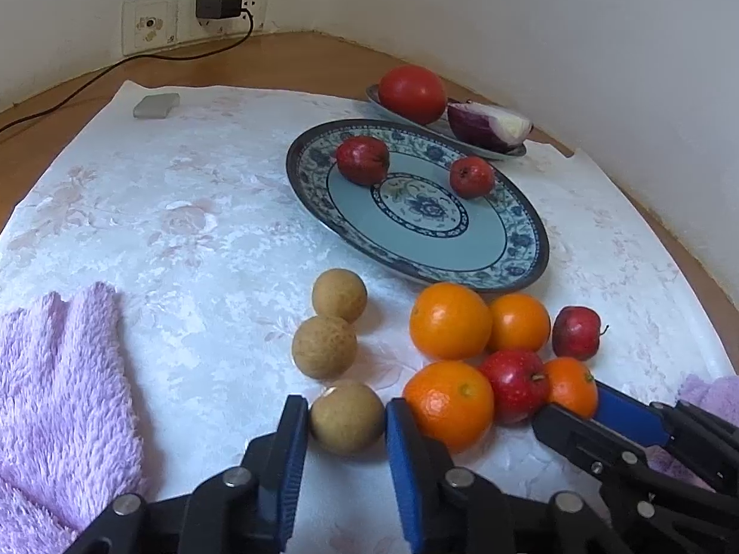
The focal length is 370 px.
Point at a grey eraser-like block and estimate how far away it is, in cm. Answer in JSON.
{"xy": [153, 106], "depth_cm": 24.3}
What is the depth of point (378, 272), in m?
0.18
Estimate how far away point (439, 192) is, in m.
0.24
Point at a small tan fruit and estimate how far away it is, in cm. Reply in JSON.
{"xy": [349, 411], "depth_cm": 11.3}
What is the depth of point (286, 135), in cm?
25.3
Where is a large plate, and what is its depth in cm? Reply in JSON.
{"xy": [409, 222], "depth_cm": 20.8}
